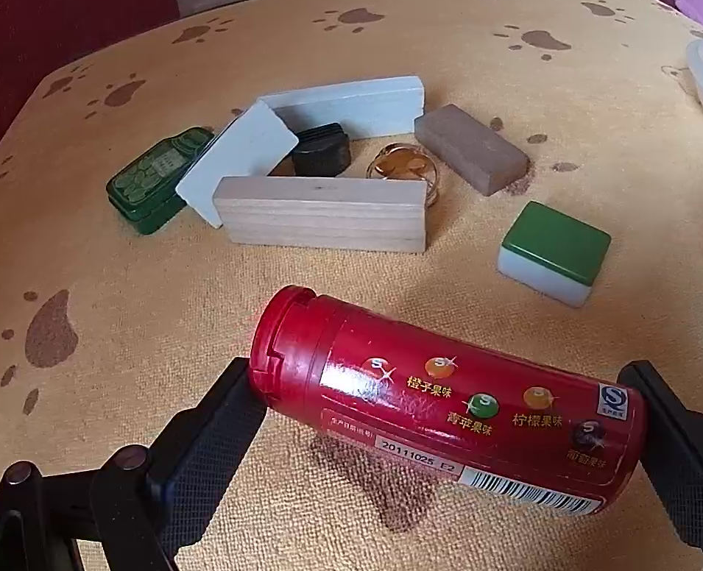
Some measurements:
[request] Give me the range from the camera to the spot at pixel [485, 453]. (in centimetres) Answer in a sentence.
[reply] The spot at pixel [485, 453] has a depth from the camera of 8.7 centimetres.
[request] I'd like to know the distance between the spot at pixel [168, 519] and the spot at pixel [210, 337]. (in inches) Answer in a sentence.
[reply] In the real scene, the spot at pixel [168, 519] and the spot at pixel [210, 337] are separated by 4.4 inches, point to point.
